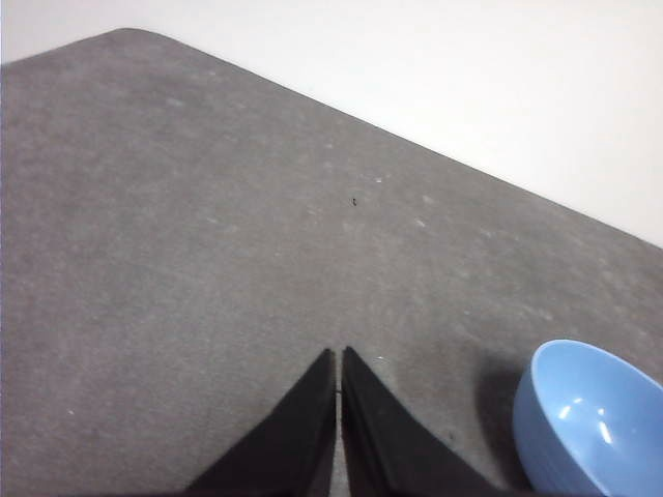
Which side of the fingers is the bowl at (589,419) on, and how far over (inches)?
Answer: right 6.5
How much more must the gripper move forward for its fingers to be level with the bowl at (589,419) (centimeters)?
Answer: 14.9
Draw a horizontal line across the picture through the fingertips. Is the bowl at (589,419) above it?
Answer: no
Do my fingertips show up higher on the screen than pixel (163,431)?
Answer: yes
